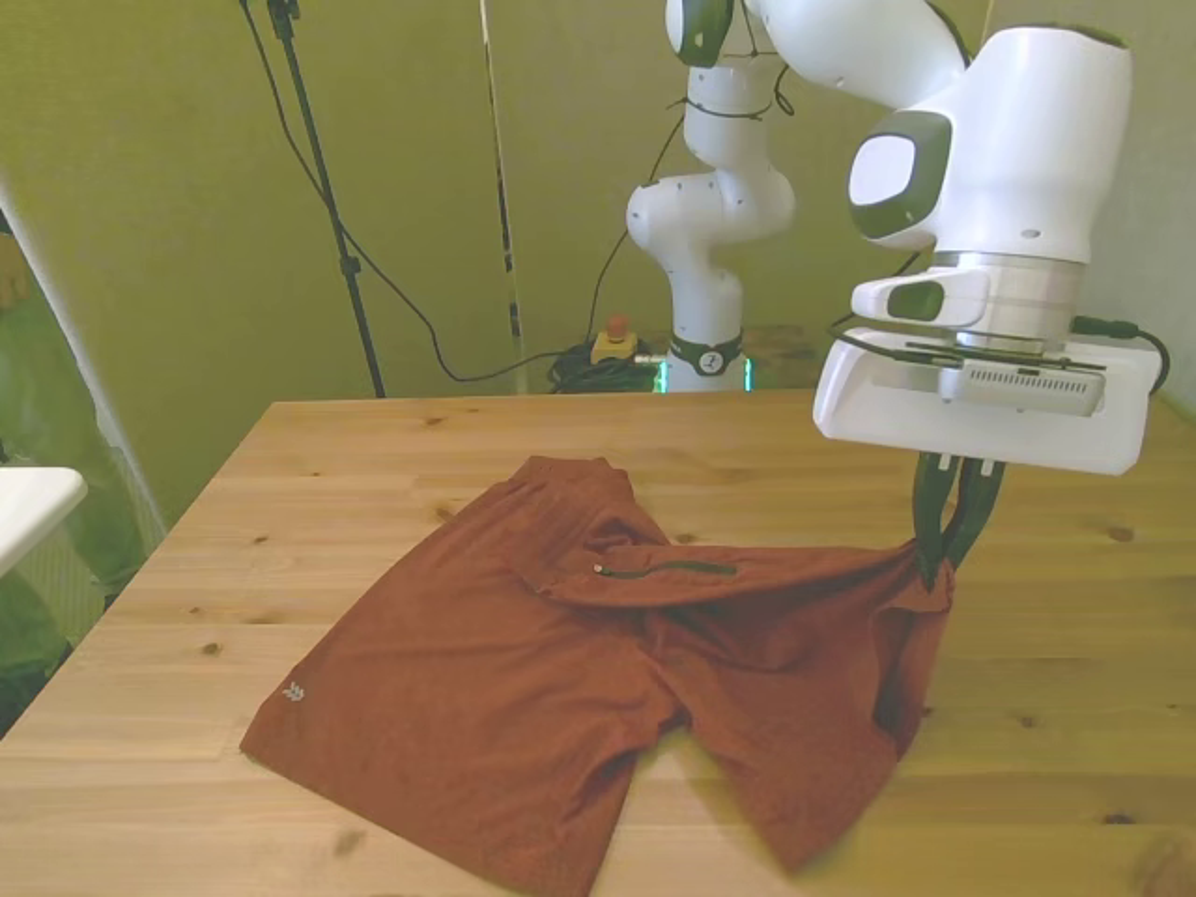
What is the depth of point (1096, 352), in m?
0.442
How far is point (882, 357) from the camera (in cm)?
46.4
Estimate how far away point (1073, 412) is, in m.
0.450
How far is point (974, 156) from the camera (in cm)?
42.8
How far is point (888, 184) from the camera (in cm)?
48.0
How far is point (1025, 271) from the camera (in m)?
0.415
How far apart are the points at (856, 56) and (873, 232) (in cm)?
20.4
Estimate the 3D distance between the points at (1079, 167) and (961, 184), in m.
0.060
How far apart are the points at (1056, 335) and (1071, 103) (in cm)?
12.5
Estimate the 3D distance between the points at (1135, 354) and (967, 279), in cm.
11.7
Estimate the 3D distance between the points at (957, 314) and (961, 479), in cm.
11.6
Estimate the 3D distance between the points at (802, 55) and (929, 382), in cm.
34.2
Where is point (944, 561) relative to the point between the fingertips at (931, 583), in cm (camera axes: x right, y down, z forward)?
0.3, -1.7, -1.3
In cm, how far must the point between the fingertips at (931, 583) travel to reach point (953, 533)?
4.3
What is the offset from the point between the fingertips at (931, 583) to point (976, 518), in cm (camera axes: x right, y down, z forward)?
1.8, -4.8, -2.5
